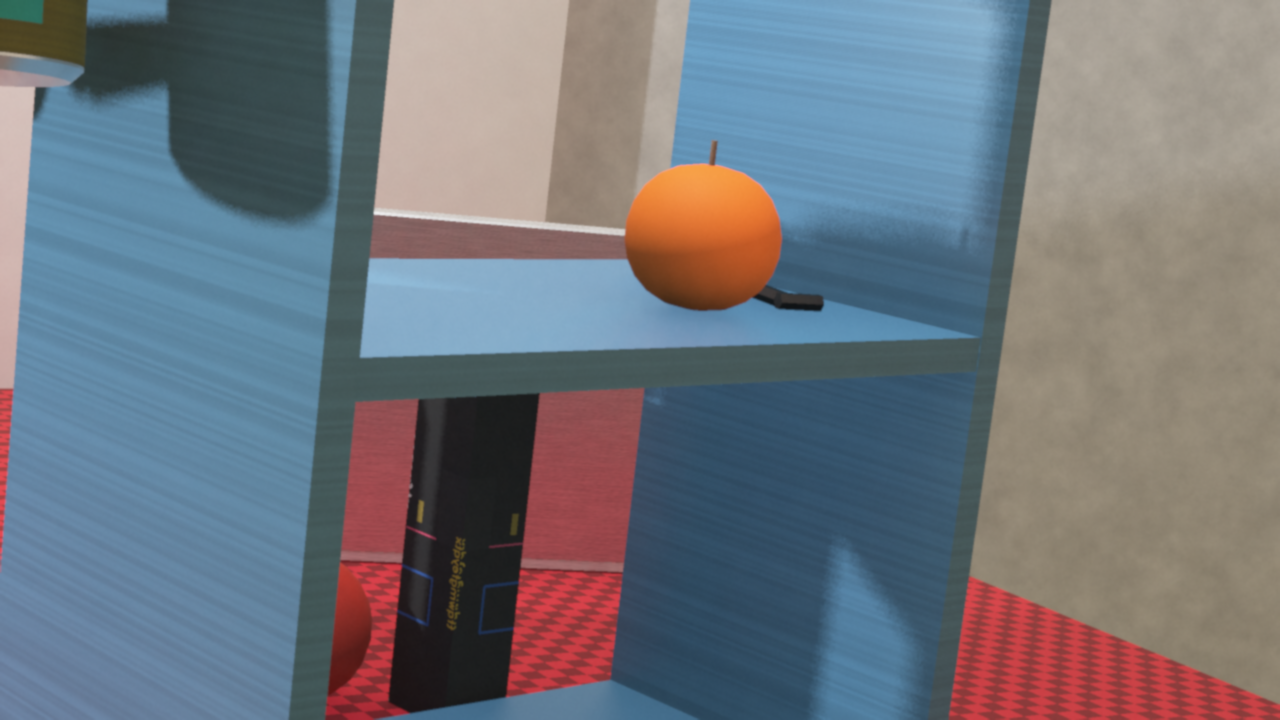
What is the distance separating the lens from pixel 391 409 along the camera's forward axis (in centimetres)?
127.9

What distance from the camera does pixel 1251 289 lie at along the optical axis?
3.472m

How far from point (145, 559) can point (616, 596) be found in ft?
1.811

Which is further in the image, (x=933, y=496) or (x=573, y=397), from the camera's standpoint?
(x=573, y=397)

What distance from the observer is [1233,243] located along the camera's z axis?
346.6cm

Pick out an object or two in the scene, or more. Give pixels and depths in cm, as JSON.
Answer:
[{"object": "hex key", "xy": [790, 300], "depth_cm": 94.7}]

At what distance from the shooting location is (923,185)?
954 millimetres

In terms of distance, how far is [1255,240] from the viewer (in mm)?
3461

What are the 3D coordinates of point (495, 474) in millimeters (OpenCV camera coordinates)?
(-66, 53, 1038)

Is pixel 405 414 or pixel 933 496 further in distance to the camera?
pixel 405 414

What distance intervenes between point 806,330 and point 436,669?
0.272 metres

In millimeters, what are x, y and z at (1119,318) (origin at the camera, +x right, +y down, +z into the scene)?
(745, -65, 3509)

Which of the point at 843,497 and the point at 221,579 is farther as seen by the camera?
the point at 843,497

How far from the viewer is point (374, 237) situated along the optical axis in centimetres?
122.9

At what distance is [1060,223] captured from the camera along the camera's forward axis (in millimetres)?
3502

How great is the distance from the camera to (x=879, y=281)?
0.973 m

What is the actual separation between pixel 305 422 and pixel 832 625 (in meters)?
0.355

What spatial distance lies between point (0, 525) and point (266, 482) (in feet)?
2.075
